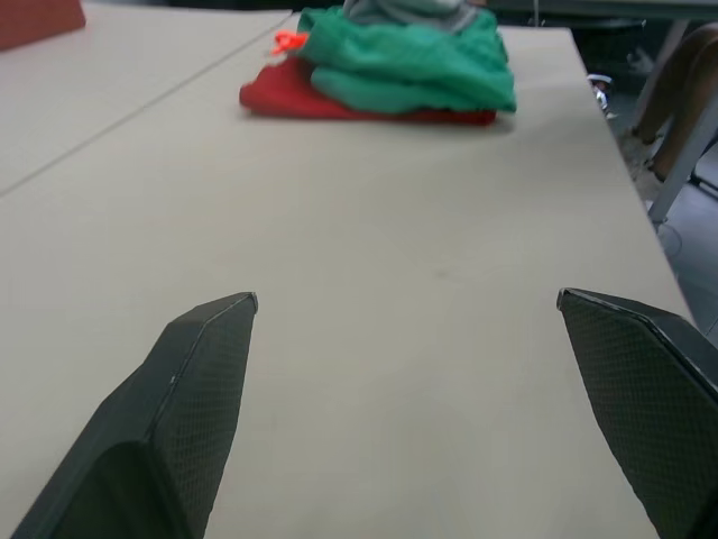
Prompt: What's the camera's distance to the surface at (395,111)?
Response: 380 mm.

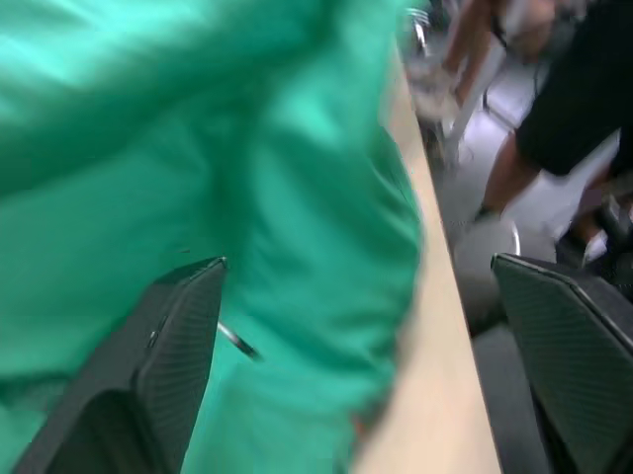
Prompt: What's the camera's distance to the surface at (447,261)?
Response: 190 mm.

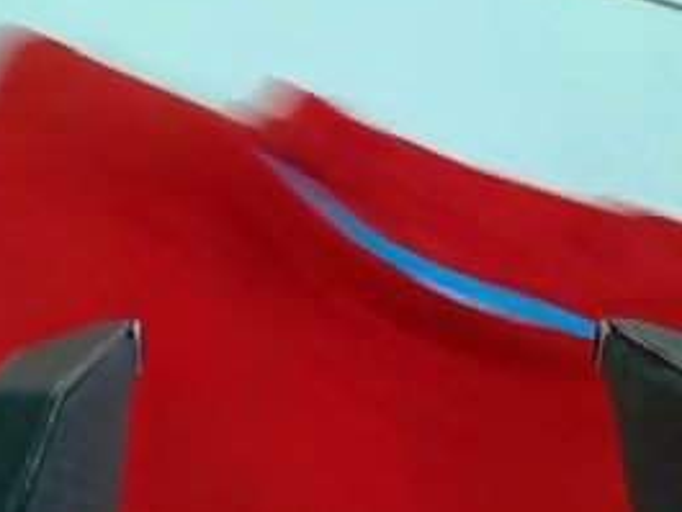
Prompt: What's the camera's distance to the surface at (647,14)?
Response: 277 mm.

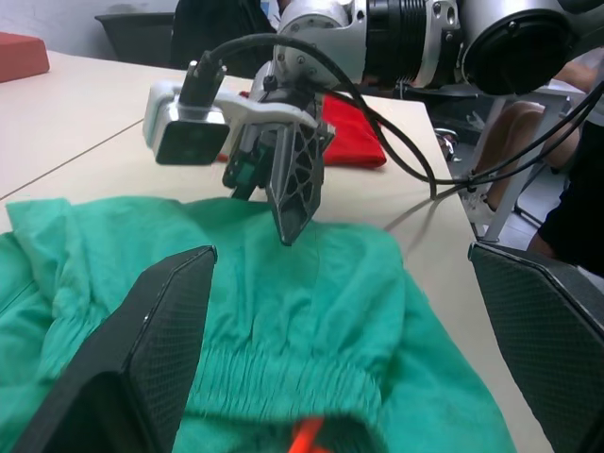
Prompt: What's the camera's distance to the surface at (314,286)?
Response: 192 mm.

